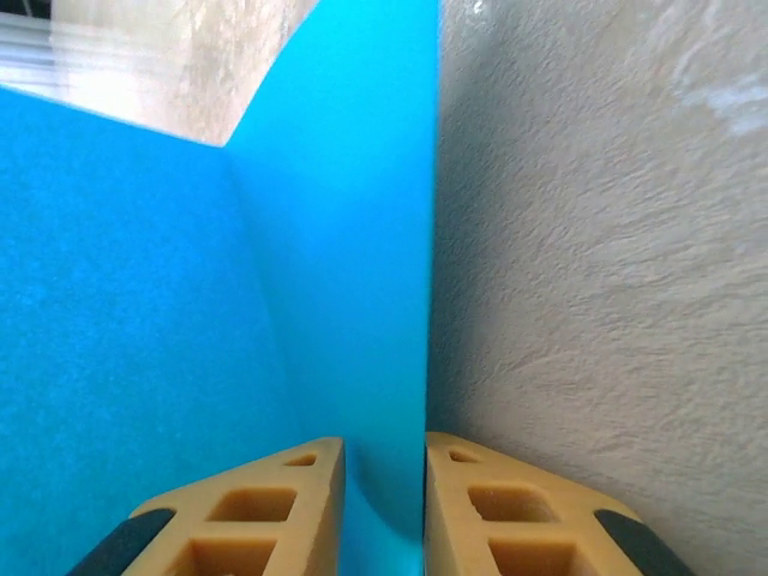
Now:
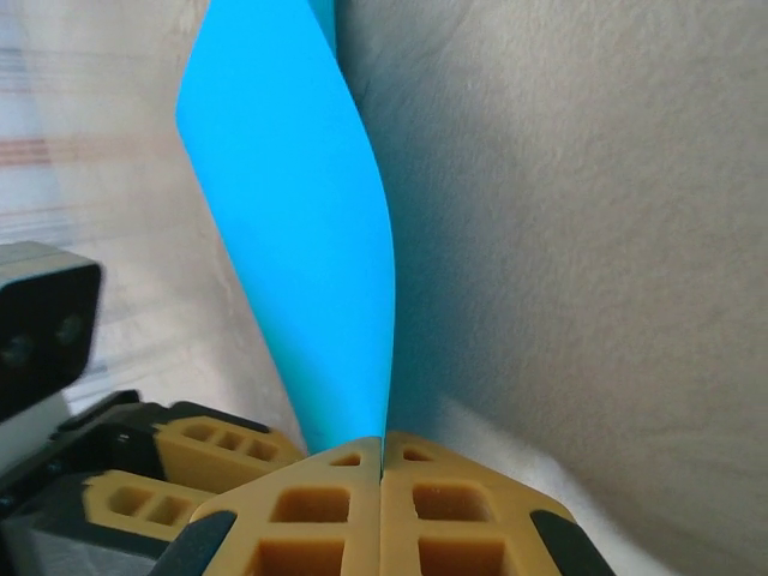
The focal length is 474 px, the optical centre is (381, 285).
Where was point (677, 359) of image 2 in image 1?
[522, 291]
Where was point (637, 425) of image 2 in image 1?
[506, 362]
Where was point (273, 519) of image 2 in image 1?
on the gripper
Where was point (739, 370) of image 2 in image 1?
[562, 288]
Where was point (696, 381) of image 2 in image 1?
[537, 307]
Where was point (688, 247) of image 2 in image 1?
[514, 191]
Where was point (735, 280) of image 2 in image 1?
[546, 210]
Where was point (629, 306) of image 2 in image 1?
[486, 252]
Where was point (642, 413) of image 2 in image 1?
[507, 349]
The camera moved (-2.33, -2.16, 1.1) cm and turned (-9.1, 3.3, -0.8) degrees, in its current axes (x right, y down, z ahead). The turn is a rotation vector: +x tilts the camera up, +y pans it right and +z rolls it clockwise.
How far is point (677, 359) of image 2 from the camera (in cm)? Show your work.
Match in image 1: (522, 291)
Lens distortion: small
Without the rotation = (522, 291) rotated by (9.1, -3.3, 0.8) degrees = (494, 217)
Shift in x = 494 − 677 = -183 px
Pixels from centre = 494 − 381 = 113 px
Depth = (focal length × move right − pixels from centre × move ahead) ÷ shift = (474 × (-2.33) − 113 × 1.1) ÷ (-183) = (-1104.42 − 124.3) ÷ (-183) = -1228.72 ÷ (-183) = 6.7 cm
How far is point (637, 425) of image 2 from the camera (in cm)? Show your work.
Match in image 1: (506, 362)
Lens distortion: small
Without the rotation = (506, 362) rotated by (9.1, -3.3, 0.8) degrees = (475, 287)
Shift in x = 475 − 637 = -162 px
Pixels from centre = 475 − 381 = 94 px
Depth = (focal length × move right − pixels from centre × move ahead) ÷ shift = (474 × (-2.33) − 94 × 1.1) ÷ (-162) = (-1104.42 − 103.4) ÷ (-162) = -1207.82 ÷ (-162) = 7.5 cm
